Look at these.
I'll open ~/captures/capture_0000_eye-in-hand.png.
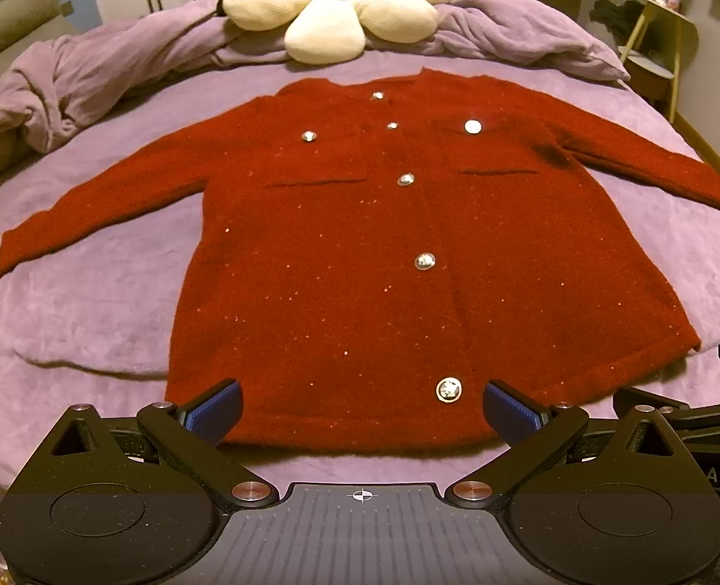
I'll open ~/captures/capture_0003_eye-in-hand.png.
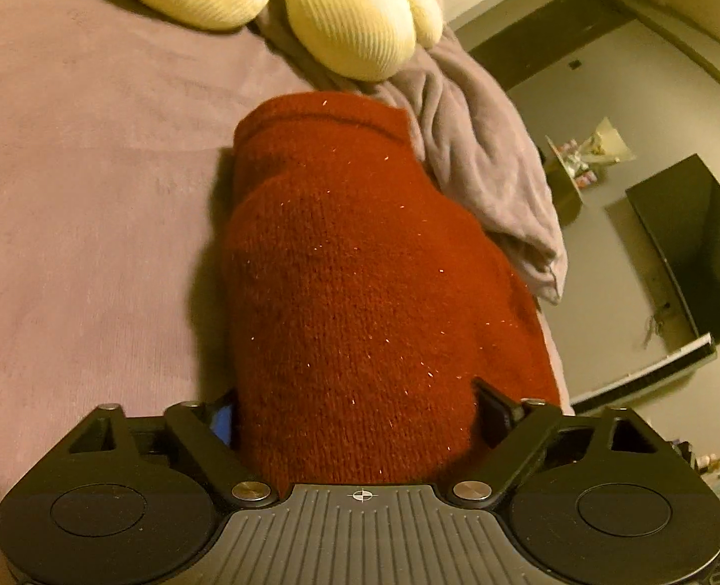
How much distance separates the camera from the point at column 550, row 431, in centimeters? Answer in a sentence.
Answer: The distance from the camera to the point at column 550, row 431 is 7.9 cm.
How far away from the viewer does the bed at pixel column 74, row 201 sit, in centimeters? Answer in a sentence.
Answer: Measured from the camera, the bed at pixel column 74, row 201 is 12.3 cm away.
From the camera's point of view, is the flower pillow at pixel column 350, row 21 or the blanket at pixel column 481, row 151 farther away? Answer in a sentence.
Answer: Of the blanket at pixel column 481, row 151 and the flower pillow at pixel column 350, row 21, the camera is farther from the blanket.
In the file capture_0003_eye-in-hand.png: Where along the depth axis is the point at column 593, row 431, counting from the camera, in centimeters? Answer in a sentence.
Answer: The camera is separated from the point at column 593, row 431 by 7.5 cm.
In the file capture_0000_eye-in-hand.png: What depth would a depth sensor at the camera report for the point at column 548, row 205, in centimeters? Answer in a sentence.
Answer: From where the picture was taken, the point at column 548, row 205 is about 35.7 cm away.
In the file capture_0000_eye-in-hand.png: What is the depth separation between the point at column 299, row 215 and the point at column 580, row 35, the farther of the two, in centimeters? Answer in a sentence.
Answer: The depth offset of the point at column 580, row 35 relative to the point at column 299, row 215 is 19.5 cm.
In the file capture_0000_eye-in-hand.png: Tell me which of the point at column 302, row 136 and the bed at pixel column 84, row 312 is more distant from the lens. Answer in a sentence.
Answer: Between the point at column 302, row 136 and the bed at pixel column 84, row 312, the greater distance from the camera belongs to the point at column 302, row 136.
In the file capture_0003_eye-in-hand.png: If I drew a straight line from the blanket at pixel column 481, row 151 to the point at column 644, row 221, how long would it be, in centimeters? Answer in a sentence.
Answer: The actual distance between the blanket at pixel column 481, row 151 and the point at column 644, row 221 is close to 175.4 cm.
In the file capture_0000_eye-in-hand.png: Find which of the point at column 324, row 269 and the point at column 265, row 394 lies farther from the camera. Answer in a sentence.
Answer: When the point at column 324, row 269 and the point at column 265, row 394 are compared by camera distance, the farther is the point at column 324, row 269.
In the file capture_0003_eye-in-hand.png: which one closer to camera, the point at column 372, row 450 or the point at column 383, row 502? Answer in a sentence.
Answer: Between the point at column 372, row 450 and the point at column 383, row 502, the one closer to the camera is the point at column 383, row 502.
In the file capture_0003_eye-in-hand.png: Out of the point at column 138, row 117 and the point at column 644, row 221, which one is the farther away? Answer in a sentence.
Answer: Of the point at column 138, row 117 and the point at column 644, row 221, the more distant from the viewpoint is the point at column 644, row 221.
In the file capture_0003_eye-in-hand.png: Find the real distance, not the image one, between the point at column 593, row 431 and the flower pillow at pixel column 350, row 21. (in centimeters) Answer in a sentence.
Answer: The actual distance between the point at column 593, row 431 and the flower pillow at pixel column 350, row 21 is close to 36.4 cm.
